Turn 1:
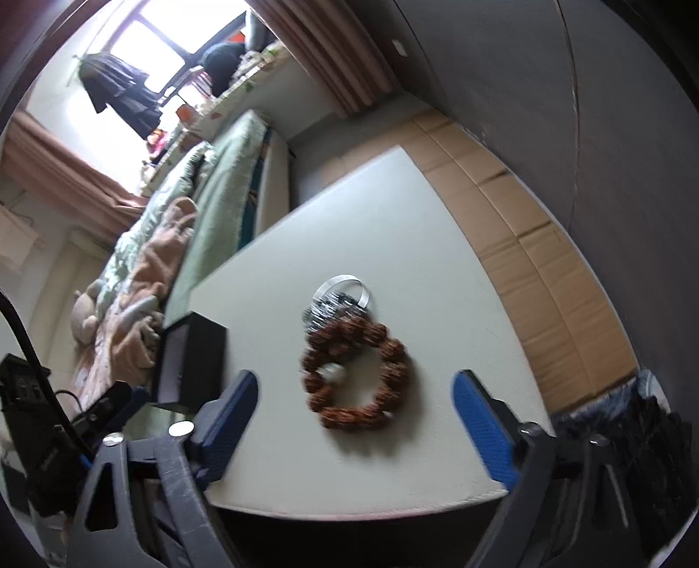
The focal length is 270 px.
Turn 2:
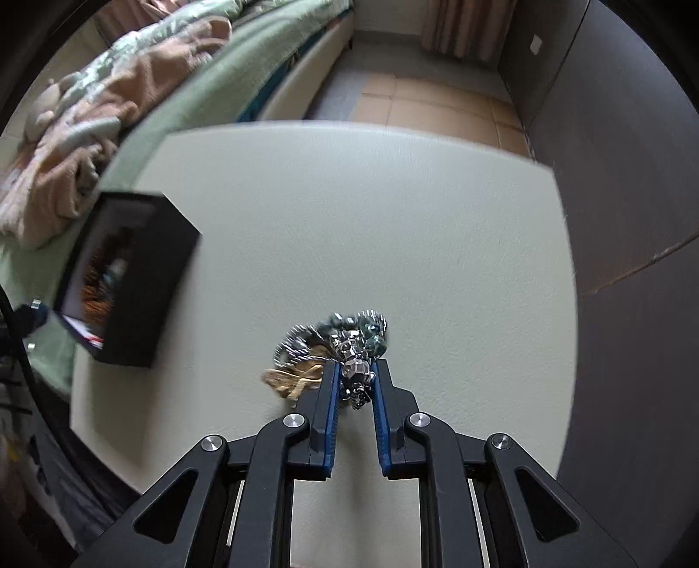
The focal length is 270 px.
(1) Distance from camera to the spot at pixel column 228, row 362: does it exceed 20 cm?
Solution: no
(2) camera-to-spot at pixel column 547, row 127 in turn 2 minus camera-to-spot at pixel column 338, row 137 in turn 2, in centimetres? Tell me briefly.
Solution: It's 39.5 cm farther away.
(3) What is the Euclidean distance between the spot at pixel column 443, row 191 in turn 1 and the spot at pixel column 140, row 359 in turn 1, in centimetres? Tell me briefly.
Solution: ~95.4 cm
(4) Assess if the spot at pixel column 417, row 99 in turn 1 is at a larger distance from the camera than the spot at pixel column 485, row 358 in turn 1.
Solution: yes
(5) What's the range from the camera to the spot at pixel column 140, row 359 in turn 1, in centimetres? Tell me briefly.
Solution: Approximately 39.9 cm.
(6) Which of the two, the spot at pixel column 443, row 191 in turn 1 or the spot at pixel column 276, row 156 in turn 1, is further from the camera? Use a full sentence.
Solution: The spot at pixel column 276, row 156 in turn 1 is further.
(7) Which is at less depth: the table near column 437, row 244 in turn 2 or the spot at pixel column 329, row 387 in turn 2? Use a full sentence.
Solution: The spot at pixel column 329, row 387 in turn 2 is in front.
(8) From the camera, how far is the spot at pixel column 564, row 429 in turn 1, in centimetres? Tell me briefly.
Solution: Estimated at 37.0 cm.
